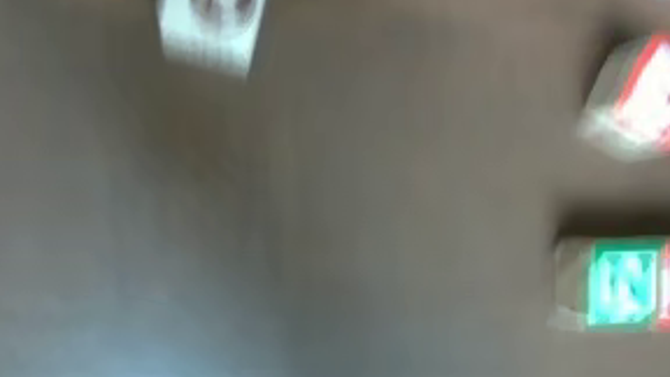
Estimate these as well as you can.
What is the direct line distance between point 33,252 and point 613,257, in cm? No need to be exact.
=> 20
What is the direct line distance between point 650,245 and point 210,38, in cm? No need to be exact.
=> 17
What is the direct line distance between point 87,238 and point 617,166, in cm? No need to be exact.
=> 21
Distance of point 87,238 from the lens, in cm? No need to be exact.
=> 27
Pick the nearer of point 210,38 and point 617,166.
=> point 210,38
